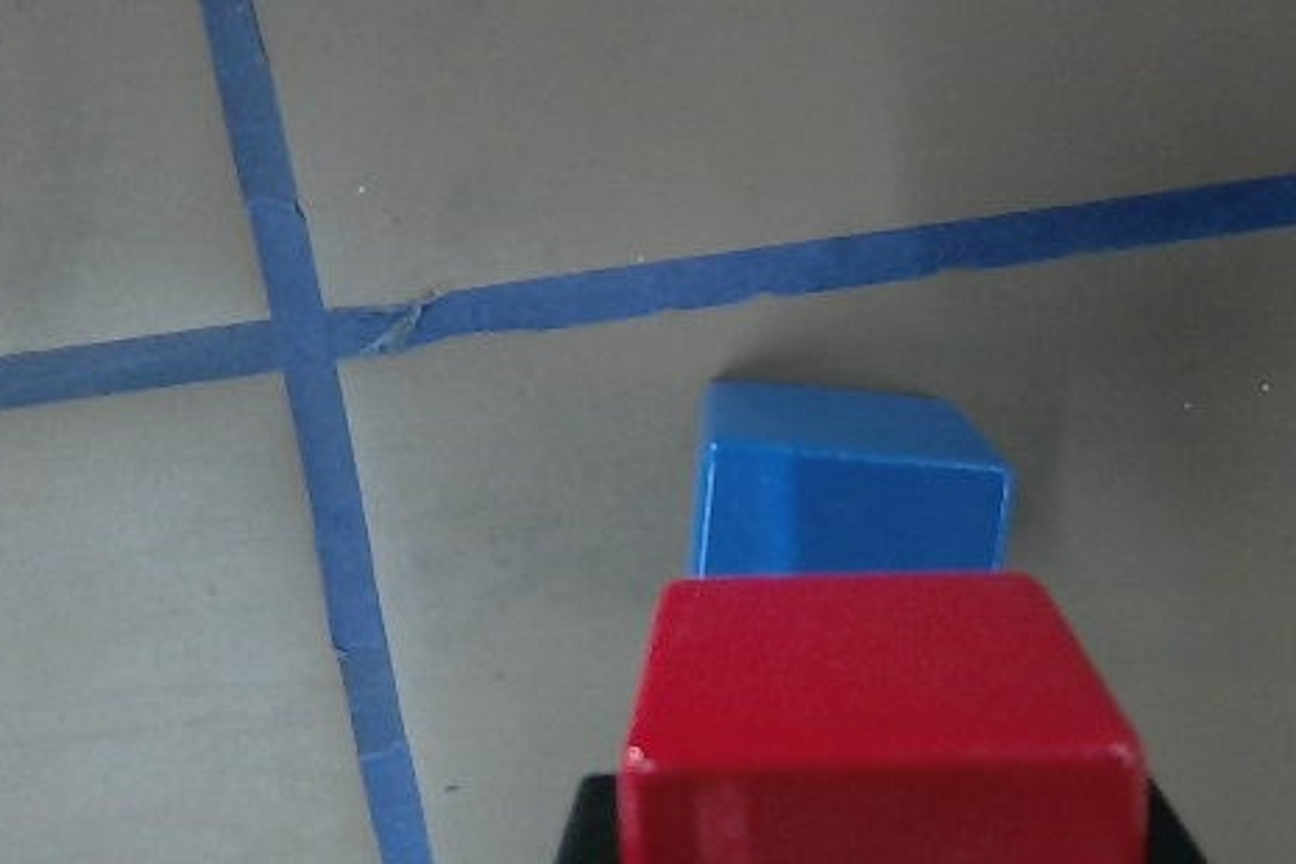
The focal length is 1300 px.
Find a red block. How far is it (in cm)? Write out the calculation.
Pixel: (882, 784)
Endpoints: (620, 808), (1144, 808)
Size in the image = 1144 - 620 = 524 px
Physical size ≈ 5.1 cm
Depth = focal length · physical size / size in the image = 1300 · 5.1 / 524 = 12.7 cm
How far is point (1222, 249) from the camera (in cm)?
24.7
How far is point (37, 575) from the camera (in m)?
0.25
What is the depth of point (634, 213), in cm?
24.1
